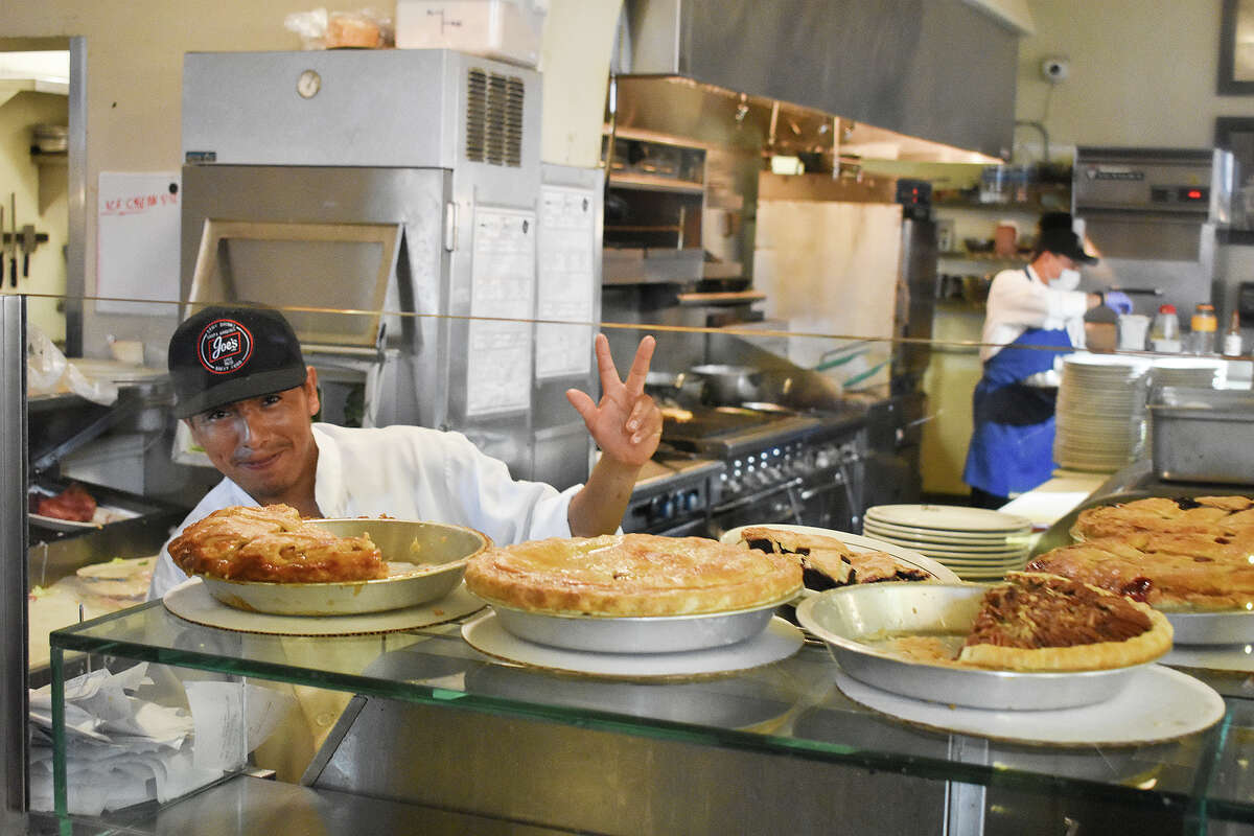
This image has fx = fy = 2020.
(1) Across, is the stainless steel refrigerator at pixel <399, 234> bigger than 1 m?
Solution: nope
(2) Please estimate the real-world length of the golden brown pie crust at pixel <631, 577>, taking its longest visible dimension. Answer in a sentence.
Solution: The span of the golden brown pie crust at pixel <631, 577> along its longest direction is 0.29 m.
